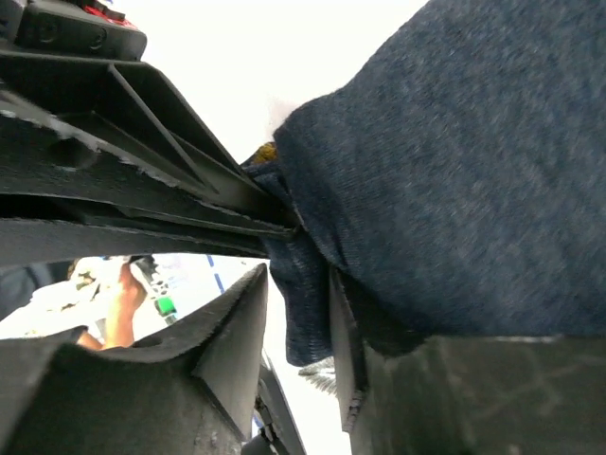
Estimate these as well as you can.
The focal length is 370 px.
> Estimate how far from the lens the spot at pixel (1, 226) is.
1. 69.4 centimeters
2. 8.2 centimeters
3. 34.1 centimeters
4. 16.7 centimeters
2.
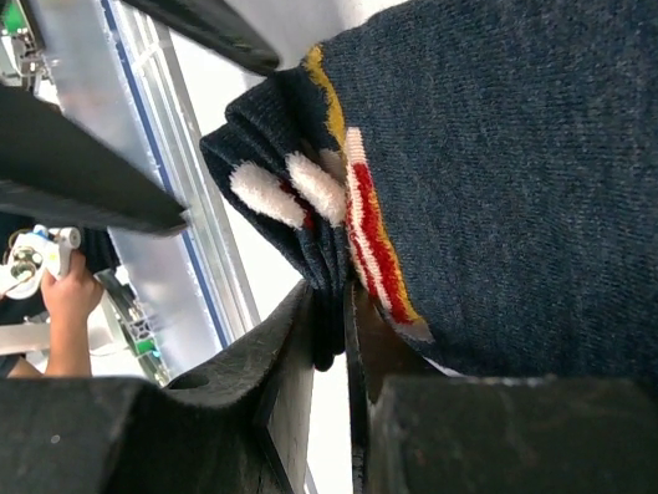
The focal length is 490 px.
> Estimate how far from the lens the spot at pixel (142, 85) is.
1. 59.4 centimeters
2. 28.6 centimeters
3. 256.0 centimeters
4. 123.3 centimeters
2.
